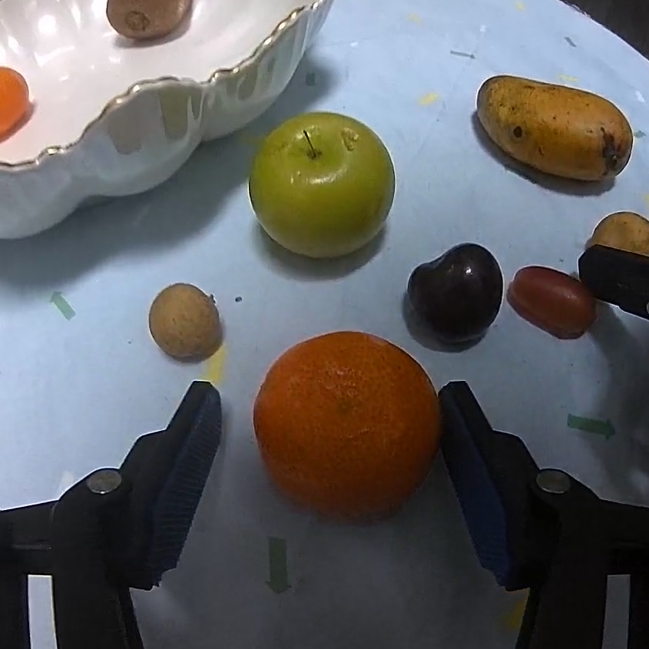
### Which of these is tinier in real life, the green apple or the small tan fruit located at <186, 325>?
The small tan fruit

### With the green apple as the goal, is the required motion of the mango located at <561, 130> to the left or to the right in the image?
Left

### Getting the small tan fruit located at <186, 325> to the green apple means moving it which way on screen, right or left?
Right

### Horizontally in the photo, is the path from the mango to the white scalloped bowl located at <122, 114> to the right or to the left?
Left

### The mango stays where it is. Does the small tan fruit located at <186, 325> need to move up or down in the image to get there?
Up

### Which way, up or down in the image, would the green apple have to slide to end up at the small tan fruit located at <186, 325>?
Down

